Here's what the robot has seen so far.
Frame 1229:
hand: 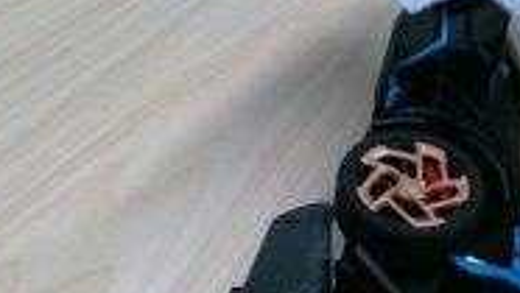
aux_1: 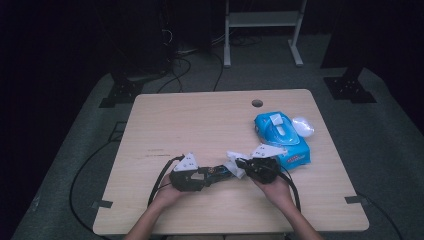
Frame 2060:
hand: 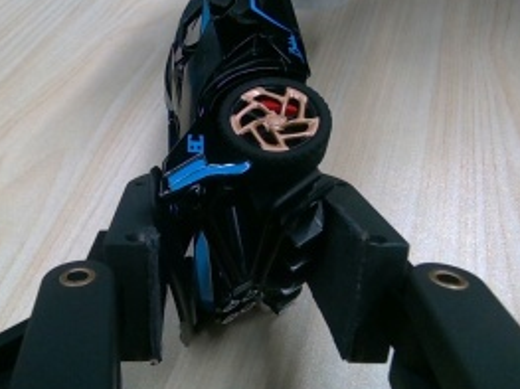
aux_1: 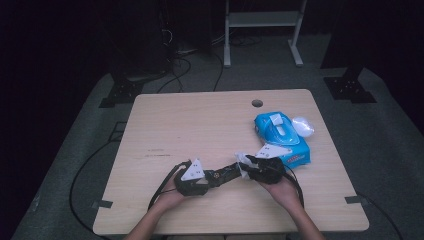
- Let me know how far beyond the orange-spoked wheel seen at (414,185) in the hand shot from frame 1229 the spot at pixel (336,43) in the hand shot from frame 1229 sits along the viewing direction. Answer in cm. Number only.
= 14.0
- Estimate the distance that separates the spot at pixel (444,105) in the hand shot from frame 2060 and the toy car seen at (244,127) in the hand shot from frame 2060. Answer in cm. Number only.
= 13.4
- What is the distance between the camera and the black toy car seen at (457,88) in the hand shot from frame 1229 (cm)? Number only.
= 10.1
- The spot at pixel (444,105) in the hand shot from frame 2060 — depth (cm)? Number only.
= 17.8
